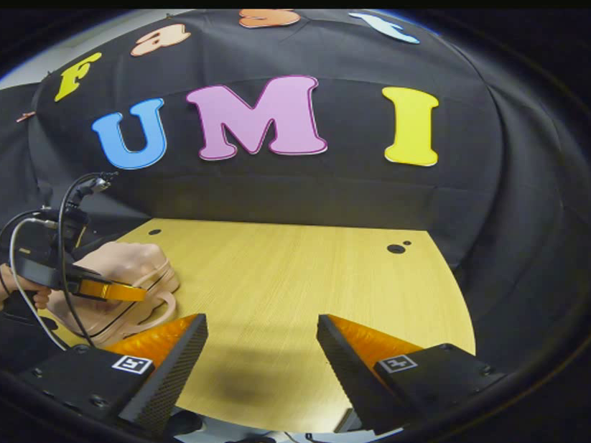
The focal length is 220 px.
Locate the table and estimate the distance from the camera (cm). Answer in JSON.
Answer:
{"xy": [297, 287], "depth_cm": 45.9}

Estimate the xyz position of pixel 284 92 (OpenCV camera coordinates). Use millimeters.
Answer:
(-8, -401, 483)

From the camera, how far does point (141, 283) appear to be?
12.51 inches

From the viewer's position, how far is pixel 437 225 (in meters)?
0.677

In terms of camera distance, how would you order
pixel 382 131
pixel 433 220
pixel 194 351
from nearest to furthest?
pixel 194 351, pixel 382 131, pixel 433 220

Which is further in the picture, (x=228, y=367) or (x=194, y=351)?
(x=228, y=367)

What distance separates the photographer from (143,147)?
0.566 metres

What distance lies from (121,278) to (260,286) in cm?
29.9

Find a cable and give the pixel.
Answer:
[59, 273]

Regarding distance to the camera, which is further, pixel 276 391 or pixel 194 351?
pixel 276 391

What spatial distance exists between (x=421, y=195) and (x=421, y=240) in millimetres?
172

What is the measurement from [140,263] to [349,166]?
23.52 inches

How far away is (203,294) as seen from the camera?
0.428m

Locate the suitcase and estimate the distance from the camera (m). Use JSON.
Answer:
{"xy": [122, 276], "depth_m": 0.283}

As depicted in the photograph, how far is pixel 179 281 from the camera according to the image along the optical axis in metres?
0.463

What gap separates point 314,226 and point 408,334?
1.668ft

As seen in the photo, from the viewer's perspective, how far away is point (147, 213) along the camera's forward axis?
770 millimetres

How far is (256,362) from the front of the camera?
0.267 meters

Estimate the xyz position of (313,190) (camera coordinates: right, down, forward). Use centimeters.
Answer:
(5.7, -10.8, 66.6)

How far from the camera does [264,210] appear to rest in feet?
2.383
